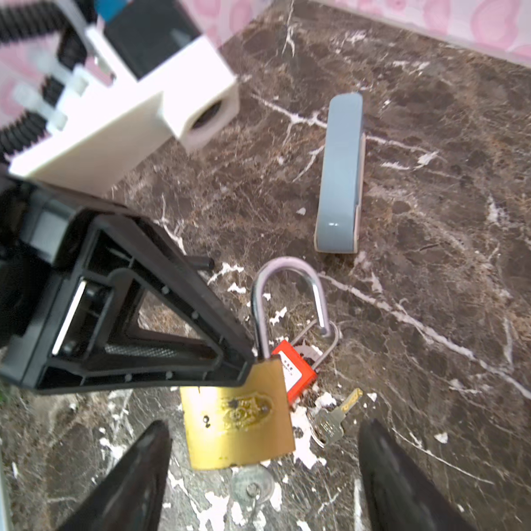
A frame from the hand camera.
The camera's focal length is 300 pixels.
1. Looking at a see-through print of this image from behind, is the brass padlock located at (236, 423) to the left or right of the key located at (330, 426)?
Right
2. With fake shallow focus locked on the nearest part of the scene, which of the brass padlock located at (236, 423) or the key located at (330, 426) would look softer?
The key
3. If the two objects were actually the same size, which would look smaller in the image, the key located at (330, 426) or the brass padlock located at (236, 423)?
The key
4. In the camera's view, which way would the key located at (330, 426) need to slide to line up with the brass padlock located at (236, 423): left or right?
Left
